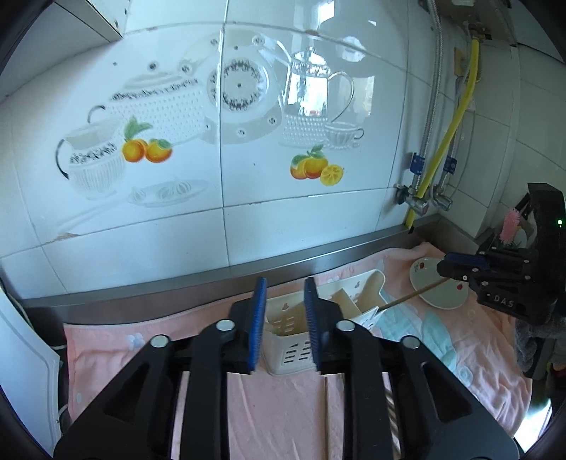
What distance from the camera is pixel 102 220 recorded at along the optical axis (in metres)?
0.22

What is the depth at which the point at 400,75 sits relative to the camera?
0.924 ft

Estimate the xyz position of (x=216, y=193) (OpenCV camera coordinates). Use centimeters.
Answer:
(-9.1, -4.7, 27.8)

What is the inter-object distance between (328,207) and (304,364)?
267 millimetres

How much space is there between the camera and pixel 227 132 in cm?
24.1

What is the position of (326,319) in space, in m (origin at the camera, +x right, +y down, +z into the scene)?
(0.017, 0.038, 0.085)

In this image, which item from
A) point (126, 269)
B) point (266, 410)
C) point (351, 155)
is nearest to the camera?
point (266, 410)

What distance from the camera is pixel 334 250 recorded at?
412 millimetres

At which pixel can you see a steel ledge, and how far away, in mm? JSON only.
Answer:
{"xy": [248, 269], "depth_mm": 353}

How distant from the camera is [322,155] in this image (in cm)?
31.4

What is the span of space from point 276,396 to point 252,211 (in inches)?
11.46

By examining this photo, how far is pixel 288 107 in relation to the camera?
25.3 centimetres

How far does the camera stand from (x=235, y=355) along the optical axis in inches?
2.47

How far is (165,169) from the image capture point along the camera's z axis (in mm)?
230

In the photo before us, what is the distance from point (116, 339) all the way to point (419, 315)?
0.63 metres

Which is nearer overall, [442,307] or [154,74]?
[154,74]

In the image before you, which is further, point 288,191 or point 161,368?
point 288,191

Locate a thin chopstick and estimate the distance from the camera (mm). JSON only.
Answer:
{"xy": [325, 410], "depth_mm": 242}

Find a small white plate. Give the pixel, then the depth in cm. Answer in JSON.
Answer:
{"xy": [439, 290], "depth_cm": 44.3}

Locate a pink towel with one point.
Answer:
[106, 366]

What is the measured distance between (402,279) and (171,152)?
0.55 meters

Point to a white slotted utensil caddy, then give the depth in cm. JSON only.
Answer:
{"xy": [290, 350], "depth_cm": 24.8}
